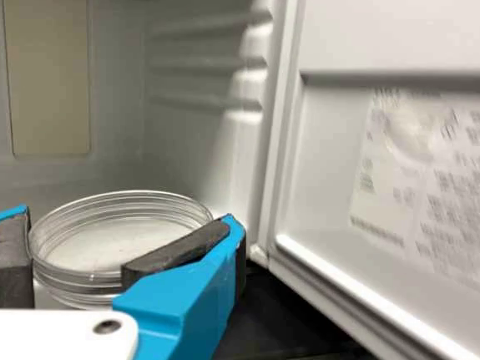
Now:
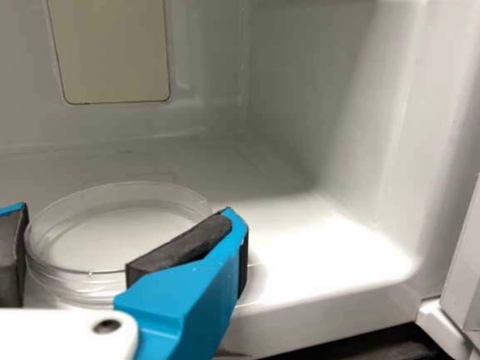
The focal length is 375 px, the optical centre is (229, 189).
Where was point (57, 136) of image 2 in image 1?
[1, 179]
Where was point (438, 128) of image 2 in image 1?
[249, 166]
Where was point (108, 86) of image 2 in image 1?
[45, 143]
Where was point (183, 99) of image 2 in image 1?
[99, 153]
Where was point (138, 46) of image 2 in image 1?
[70, 117]
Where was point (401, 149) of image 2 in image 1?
[237, 176]
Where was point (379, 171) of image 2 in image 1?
[228, 187]
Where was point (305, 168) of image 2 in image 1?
[188, 192]
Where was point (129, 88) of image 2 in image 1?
[61, 144]
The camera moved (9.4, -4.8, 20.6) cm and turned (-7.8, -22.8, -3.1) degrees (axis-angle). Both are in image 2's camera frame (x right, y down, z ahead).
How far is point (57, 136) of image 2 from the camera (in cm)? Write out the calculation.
In image 1: (1, 179)
Lens distortion: small
Corrected for the turn = (1, 179) rotated by (7.8, 22.8, 3.1) degrees = (173, 125)
Disparity in x = 173 - 57 = 116 px
Pixels from centre = 173 - 229 = -56 px
Depth = (focal length × move right - pixels from centre × move ahead) / disparity = (375 × 9.4 - (-56) × 20.6) / 116 = (3525 - (-1153.6)) / 116 = 4678.6 / 116 = 40.3 cm
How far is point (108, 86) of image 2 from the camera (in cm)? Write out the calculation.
In image 1: (45, 143)
Lens distortion: small
Corrected for the turn = (45, 143) rotated by (7.8, 22.8, 3.1) degrees = (209, 91)
Disparity in x = 209 - 108 = 101 px
Pixels from centre = 209 - 229 = -20 px
Depth = (focal length × move right - pixels from centre × move ahead) / disparity = (375 × 9.4 - (-20) × 20.6) / 101 = (3525 - (-412)) / 101 = 3937 / 101 = 39.0 cm
